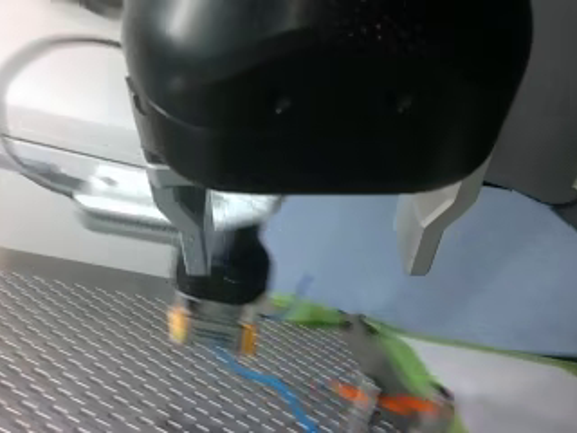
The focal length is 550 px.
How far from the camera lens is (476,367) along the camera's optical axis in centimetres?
65.1

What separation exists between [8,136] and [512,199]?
1.015 meters

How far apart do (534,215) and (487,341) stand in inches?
17.73

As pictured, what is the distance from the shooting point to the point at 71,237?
2.281 feet

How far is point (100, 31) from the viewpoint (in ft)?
3.562

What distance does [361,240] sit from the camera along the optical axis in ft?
2.871

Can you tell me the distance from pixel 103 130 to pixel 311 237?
19.82 inches

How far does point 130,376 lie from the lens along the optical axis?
1.413 feet

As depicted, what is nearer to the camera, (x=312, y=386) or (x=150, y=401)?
(x=150, y=401)

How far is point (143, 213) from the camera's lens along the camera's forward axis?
0.288m

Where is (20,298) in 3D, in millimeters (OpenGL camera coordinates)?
(-249, -76, -500)

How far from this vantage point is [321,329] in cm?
62.0

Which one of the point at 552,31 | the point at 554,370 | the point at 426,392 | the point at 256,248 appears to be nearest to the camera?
the point at 256,248

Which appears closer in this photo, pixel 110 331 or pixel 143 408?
pixel 143 408

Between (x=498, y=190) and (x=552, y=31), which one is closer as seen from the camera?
(x=552, y=31)

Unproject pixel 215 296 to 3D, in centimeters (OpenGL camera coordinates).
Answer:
(-5.2, -5.7, -38.6)

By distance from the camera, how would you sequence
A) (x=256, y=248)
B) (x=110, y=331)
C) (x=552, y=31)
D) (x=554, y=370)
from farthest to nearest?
(x=552, y=31) > (x=554, y=370) > (x=110, y=331) > (x=256, y=248)

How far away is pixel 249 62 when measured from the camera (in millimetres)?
76

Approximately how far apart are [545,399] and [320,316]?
0.265 m

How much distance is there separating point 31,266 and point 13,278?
0.039 metres

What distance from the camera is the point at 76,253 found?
2.126ft

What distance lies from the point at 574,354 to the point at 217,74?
0.826 metres

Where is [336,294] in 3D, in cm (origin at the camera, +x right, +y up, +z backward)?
(6.7, -11.0, -76.4)
